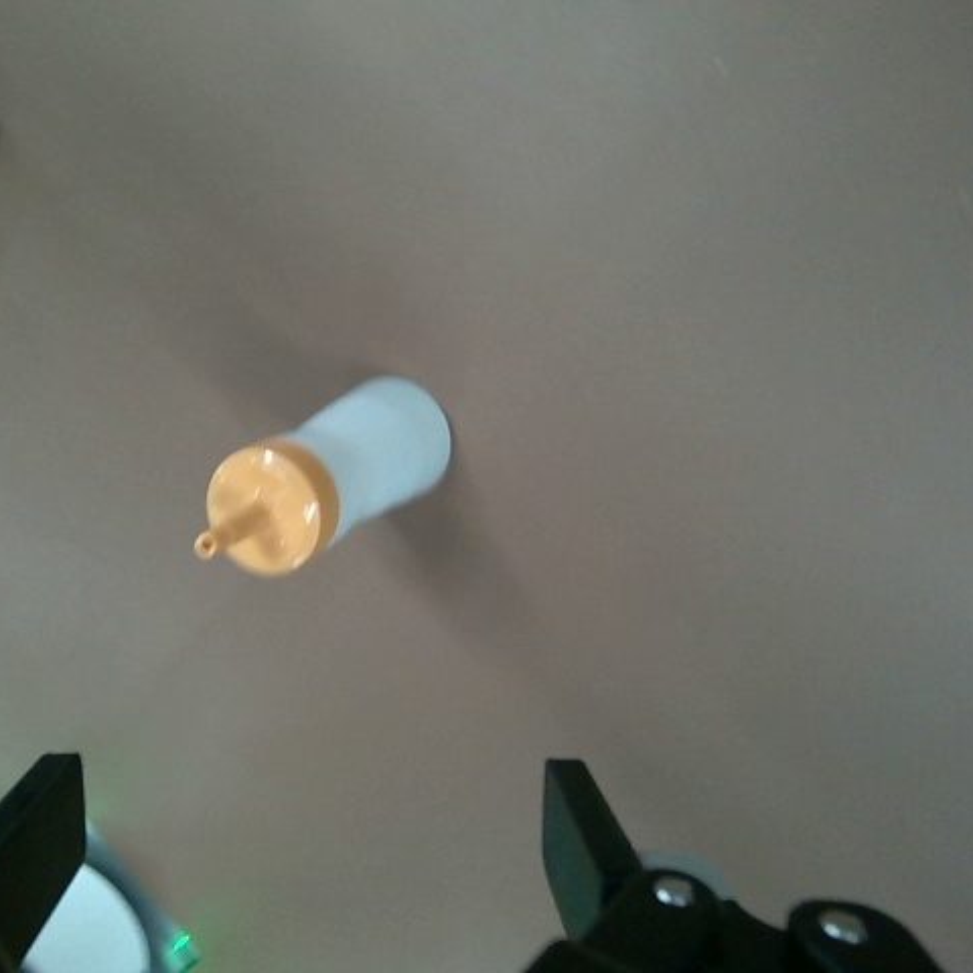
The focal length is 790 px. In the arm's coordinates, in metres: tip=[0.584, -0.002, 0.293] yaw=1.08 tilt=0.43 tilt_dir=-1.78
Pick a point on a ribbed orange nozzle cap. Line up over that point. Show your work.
Ribbed orange nozzle cap: pixel (270, 501)
Where the gripper would land: (563, 481)
Gap right in the image ~ -0.094 m
Gap up in the image ~ 0.018 m (measured parallel to the ground, though from here the point appears below the landing spot)
Image right, in the arm's axes = (cos(yaw), sin(yaw)) = (cos(1.08), sin(1.08)) = (0.471, 0.882)
Image up, in the arm's axes = (-sin(yaw), cos(yaw)) = (-0.882, 0.471)
Move = gap right * image right + gap up * image up = -0.094 * (0.471, 0.882) + 0.018 * (-0.882, 0.471) = (-0.060, -0.074) m
New position = tip + move = (0.584, -0.002) + (-0.060, -0.074) = (0.524, -0.076) m
Length of the move = sqrt((-0.060)**2 + (-0.074)**2) = 0.095 m
Lined up before the move (within 0.02 m)? 0.095 >= 0.02, so no
